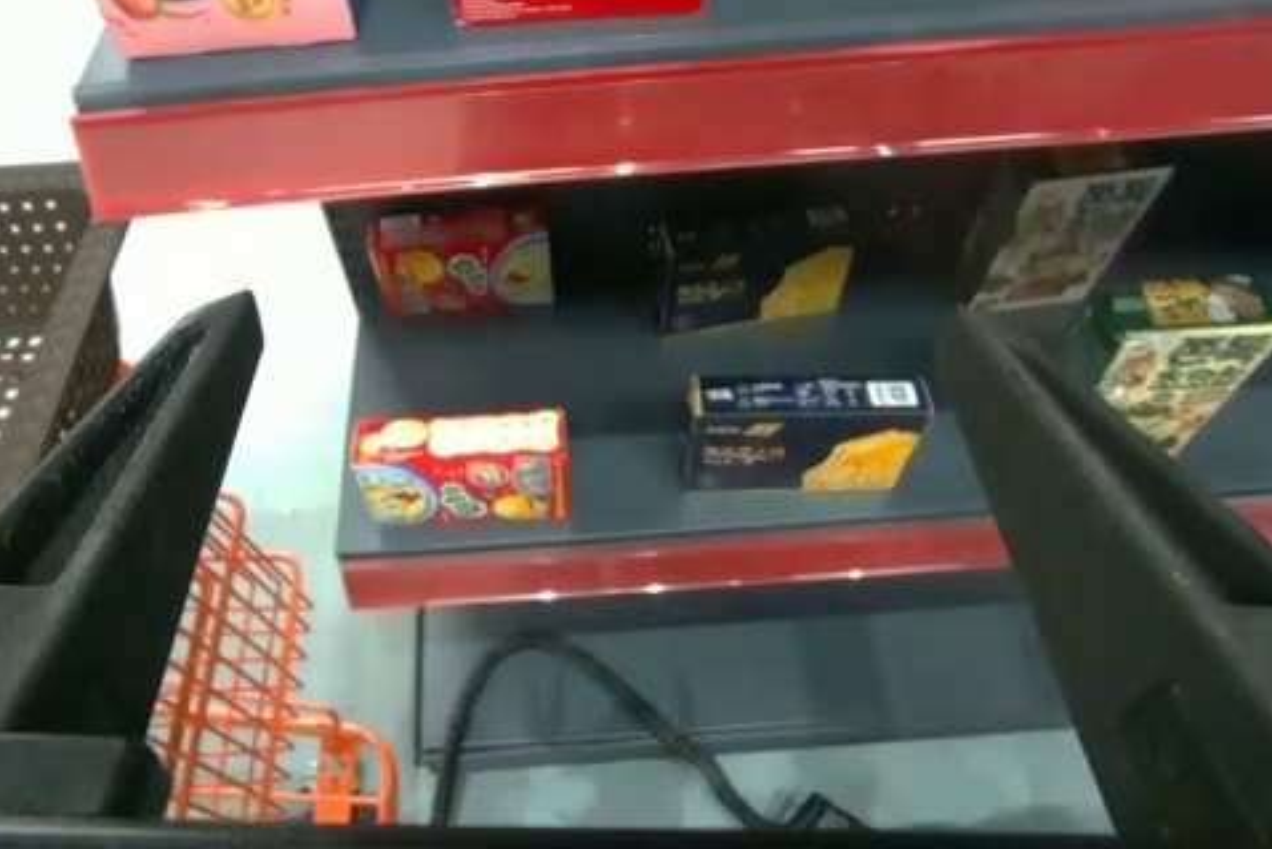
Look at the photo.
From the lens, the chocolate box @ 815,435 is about 25.9 inches away.
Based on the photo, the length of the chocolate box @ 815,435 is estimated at 6.6 inches.
